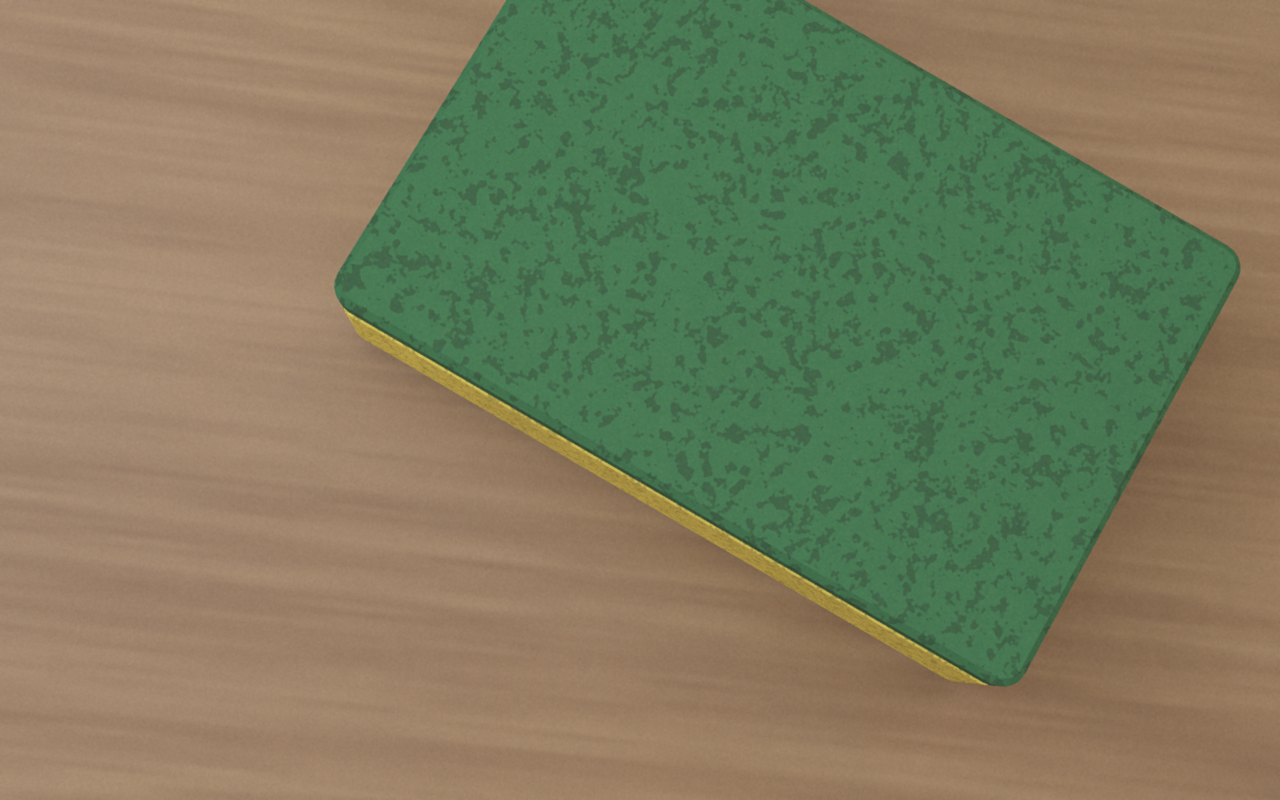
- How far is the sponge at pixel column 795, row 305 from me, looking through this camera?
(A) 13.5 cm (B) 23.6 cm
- B
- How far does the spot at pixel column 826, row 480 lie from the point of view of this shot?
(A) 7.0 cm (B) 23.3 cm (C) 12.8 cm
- B
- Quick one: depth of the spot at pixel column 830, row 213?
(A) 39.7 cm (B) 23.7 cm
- B
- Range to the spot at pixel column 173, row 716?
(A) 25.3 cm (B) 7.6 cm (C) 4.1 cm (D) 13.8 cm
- A
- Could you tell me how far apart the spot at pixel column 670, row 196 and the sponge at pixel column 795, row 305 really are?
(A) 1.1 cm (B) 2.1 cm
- B
